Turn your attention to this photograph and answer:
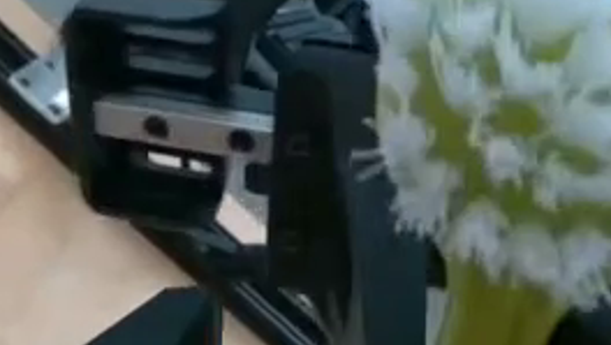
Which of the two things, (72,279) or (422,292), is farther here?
(72,279)

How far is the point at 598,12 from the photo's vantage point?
5.8 cm

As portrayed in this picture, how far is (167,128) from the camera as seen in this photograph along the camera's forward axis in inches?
6.91

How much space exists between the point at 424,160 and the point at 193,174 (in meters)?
0.132

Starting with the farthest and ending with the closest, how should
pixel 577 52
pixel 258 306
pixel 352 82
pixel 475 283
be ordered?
pixel 258 306
pixel 352 82
pixel 475 283
pixel 577 52

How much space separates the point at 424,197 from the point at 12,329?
0.410 metres

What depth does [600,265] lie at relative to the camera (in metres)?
0.066

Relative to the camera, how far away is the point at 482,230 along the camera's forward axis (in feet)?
0.220

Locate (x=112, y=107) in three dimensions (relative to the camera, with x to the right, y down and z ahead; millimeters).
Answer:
(-46, -15, 175)

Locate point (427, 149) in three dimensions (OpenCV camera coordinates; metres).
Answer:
(0.011, -0.002, 0.066)

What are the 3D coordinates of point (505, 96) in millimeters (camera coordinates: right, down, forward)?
(16, -6, 61)

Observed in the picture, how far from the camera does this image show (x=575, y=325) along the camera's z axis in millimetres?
85

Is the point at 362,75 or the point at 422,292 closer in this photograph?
the point at 422,292

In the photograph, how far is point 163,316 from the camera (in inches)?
3.50

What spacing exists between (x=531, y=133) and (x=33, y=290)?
1.472 feet

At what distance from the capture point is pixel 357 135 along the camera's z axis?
138mm

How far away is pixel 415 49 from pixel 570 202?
1.8cm

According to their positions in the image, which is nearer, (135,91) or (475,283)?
(475,283)

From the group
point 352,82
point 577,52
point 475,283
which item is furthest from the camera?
point 352,82

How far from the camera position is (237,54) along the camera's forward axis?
0.179 metres

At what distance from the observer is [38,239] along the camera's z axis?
1.635ft

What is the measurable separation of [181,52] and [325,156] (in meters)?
0.050
